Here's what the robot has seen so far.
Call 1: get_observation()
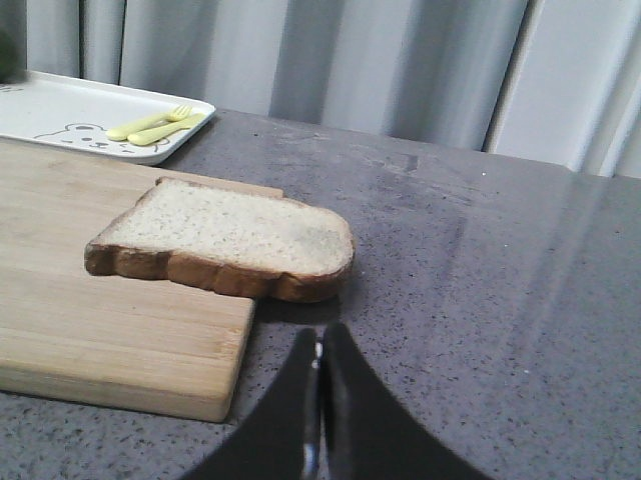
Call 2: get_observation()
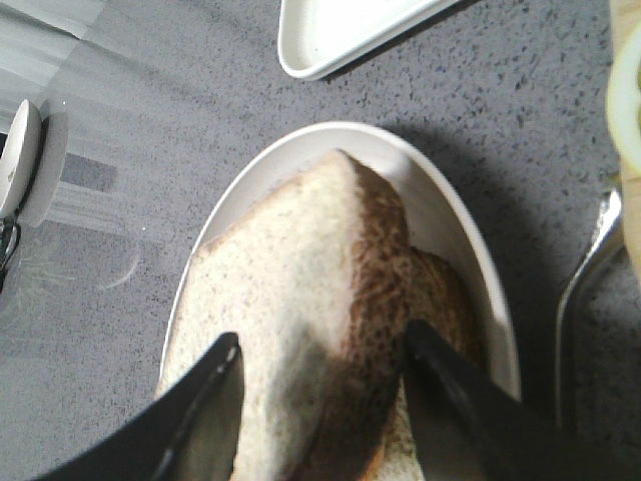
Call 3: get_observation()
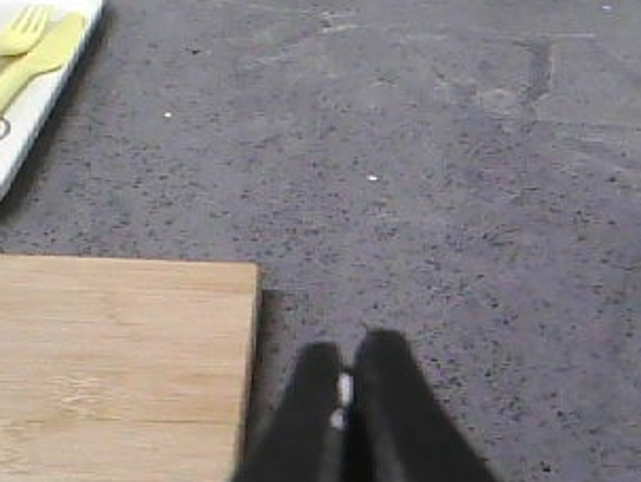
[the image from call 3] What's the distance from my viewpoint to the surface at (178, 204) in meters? Approximately 0.470 m
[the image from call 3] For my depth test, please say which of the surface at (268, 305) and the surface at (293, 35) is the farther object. The surface at (293, 35)
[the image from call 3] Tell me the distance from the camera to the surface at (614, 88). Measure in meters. Approximately 0.578 m
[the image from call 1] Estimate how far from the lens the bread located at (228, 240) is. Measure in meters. Approximately 0.280 m
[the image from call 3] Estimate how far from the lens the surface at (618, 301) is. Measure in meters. Approximately 0.423 m
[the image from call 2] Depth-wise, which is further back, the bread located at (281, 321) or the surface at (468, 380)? The bread located at (281, 321)
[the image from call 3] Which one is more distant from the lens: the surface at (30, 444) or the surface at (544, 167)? The surface at (544, 167)
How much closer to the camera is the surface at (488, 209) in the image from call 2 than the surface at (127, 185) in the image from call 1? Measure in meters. 0.204 m
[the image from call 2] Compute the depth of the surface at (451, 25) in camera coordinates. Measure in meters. Approximately 0.194 m
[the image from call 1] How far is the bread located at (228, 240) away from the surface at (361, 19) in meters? Approximately 0.515 m
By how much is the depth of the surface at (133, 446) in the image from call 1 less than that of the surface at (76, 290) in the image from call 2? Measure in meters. 0.291 m
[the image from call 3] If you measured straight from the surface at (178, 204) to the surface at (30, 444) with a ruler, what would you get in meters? Approximately 0.162 m
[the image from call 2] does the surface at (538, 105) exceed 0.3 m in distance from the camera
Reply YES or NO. NO
